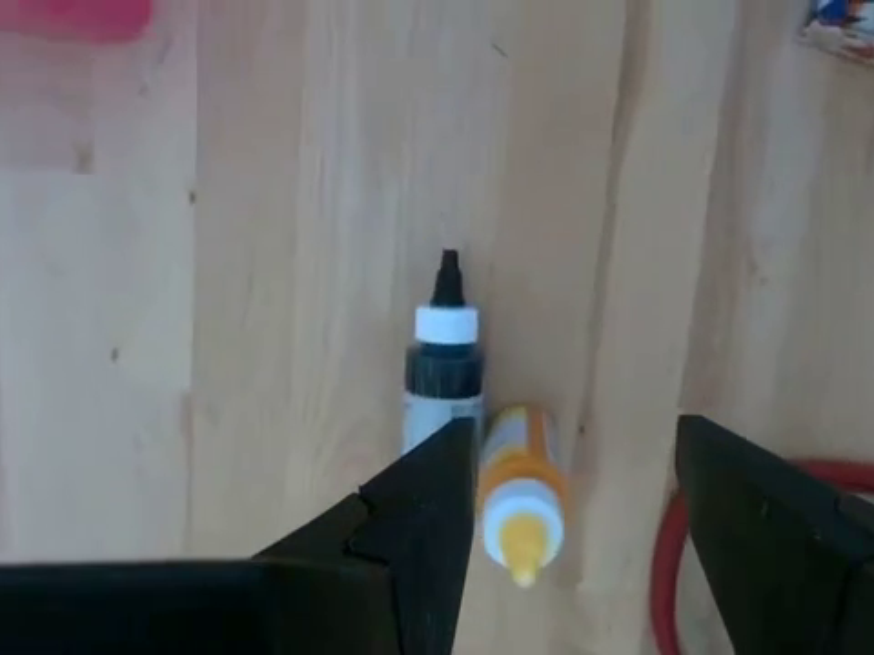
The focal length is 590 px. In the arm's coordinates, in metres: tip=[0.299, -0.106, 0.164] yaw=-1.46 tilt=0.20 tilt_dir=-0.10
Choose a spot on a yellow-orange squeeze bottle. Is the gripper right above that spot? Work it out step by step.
Yellow-orange squeeze bottle: at (521, 492)
Going straight down, the gripper lands at: (526, 317)
Offset right in the picture ≈ -0.006 m
Offset up in the picture ≈ -0.047 m
Picture right, in the arm's axes = (cos(yaw), sin(yaw)) = (cos(-1.46), sin(-1.46)) = (0.111, -0.994)
Picture up, in the arm's axes = (-sin(yaw), cos(yaw)) = (0.994, 0.111)
Move = offset right × picture right + offset up × picture up = -0.006 × (0.111, -0.994) + (-0.047) × (0.994, 0.111) = (-0.047, 0.001) m
Target = tip + move = (0.299, -0.106) + (-0.047, 0.001) = (0.252, -0.105) m
Length of the move = √((-0.047)² + 0.001²) = 0.047 m
Lined up (within 0.02 m)? 0.047 ≥ 0.02, so no
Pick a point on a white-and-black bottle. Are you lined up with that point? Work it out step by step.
White-and-black bottle: at (445, 364)
Going straight down, the gripper lands at: (526, 317)
Offset right in the picture ≈ -0.036 m
Offset up in the picture ≈ -0.016 m
Picture right, in the arm's axes = (cos(yaw), sin(yaw)) = (cos(-1.46), sin(-1.46)) = (0.111, -0.994)
Picture up, in the arm's axes = (-sin(yaw), cos(yaw)) = (0.994, 0.111)
Move = offset right × picture right + offset up × picture up = -0.036 × (0.111, -0.994) + (-0.016) × (0.994, 0.111) = (-0.020, 0.034) m
Target = tip + move = (0.299, -0.106) + (-0.020, 0.034) = (0.279, -0.072) m
Length of the move = √((-0.020)² + 0.034²) = 0.039 m
Lined up (within 0.02 m)? 0.039 ≥ 0.02, so no
